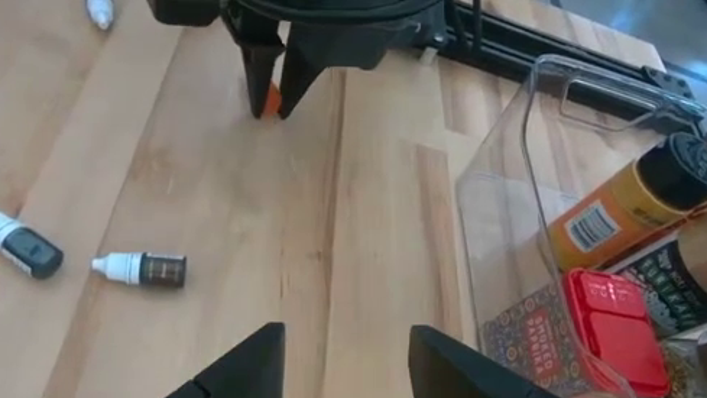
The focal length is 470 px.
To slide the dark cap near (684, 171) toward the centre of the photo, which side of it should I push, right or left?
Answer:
right
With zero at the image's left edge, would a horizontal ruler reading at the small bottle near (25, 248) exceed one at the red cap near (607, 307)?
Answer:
no
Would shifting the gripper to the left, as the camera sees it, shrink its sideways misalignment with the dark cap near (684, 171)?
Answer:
no
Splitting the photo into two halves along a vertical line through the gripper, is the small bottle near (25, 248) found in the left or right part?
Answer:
left
